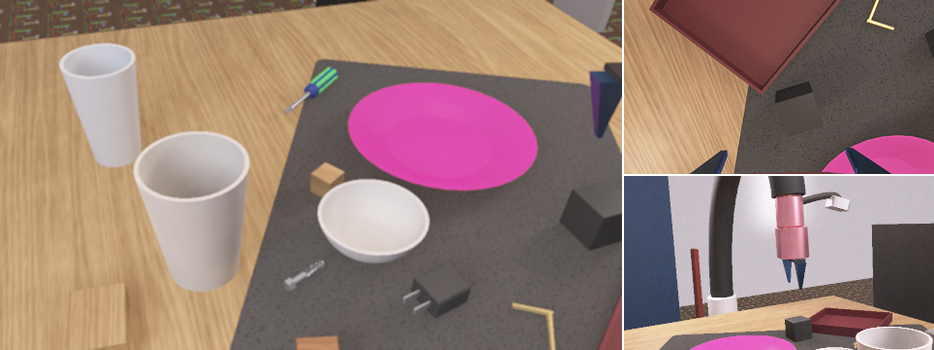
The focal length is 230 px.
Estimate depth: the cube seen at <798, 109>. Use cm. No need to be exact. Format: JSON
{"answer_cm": 23}
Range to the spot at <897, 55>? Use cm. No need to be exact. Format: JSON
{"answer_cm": 26}
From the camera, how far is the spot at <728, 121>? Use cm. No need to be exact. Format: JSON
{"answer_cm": 28}
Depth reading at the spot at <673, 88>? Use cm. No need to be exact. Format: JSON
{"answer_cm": 27}
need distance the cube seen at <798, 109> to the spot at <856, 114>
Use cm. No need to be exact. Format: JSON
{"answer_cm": 9}
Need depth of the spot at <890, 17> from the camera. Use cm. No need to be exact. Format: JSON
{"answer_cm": 25}
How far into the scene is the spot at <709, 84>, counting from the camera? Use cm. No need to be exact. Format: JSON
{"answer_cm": 27}
